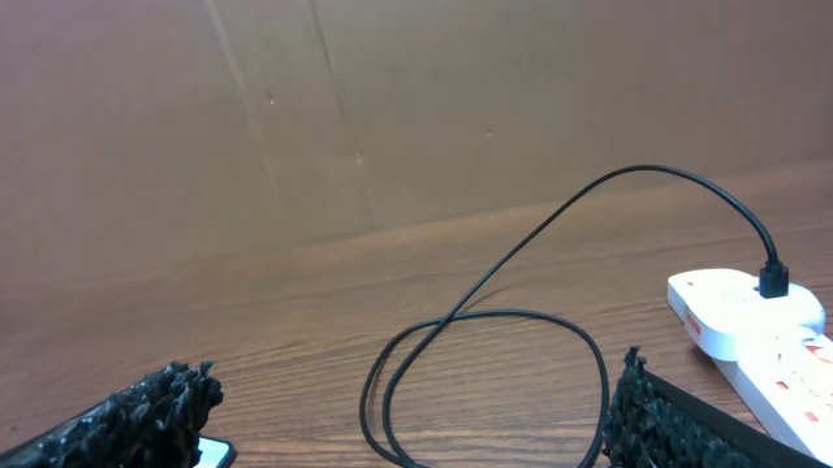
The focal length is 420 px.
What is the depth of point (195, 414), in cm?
9.0
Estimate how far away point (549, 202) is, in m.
0.600
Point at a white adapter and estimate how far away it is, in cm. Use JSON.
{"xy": [759, 333], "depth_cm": 25.4}
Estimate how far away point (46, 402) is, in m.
0.457
